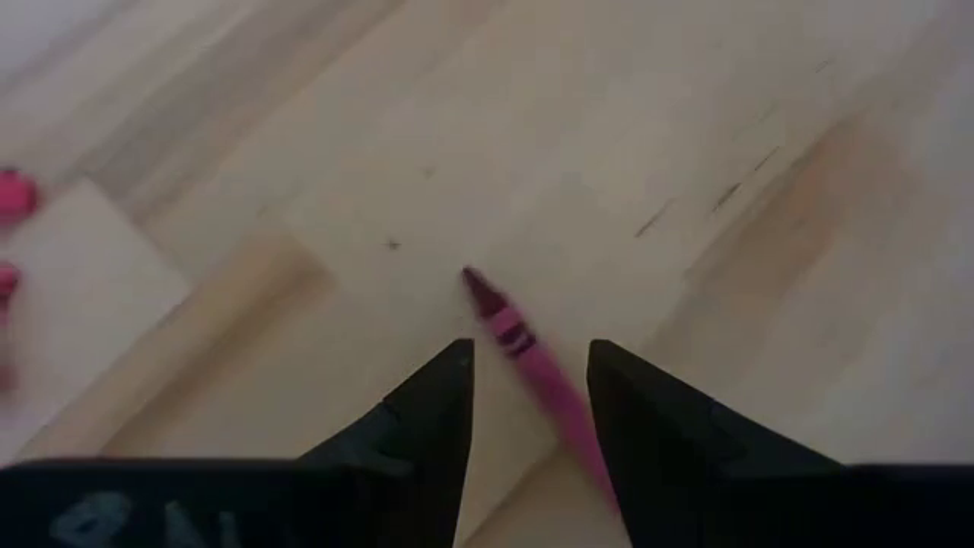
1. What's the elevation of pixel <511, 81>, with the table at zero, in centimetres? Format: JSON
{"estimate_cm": 0.0}
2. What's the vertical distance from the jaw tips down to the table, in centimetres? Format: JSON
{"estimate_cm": 1.9}
